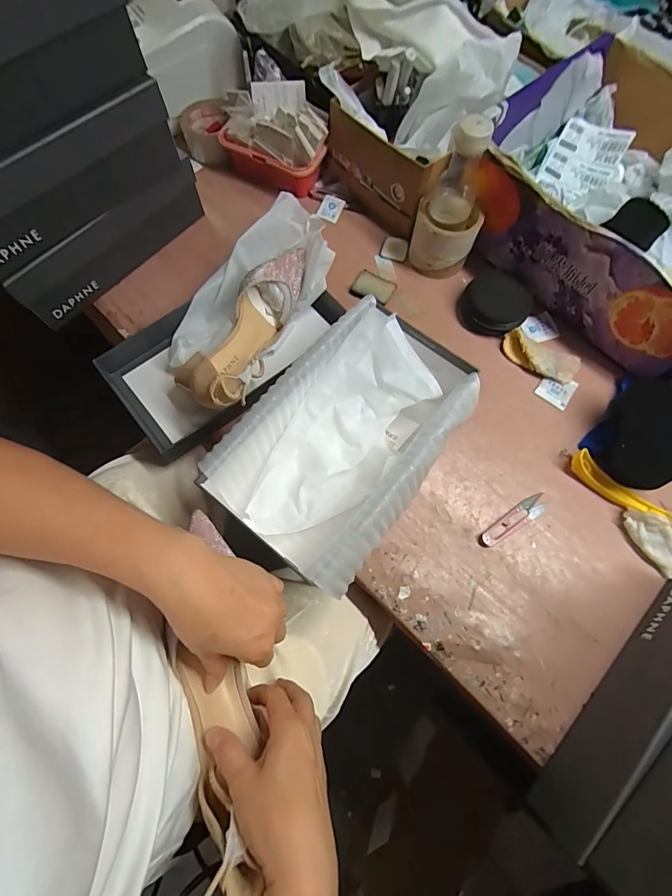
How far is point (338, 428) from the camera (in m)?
0.40
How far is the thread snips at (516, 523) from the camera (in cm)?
46.7
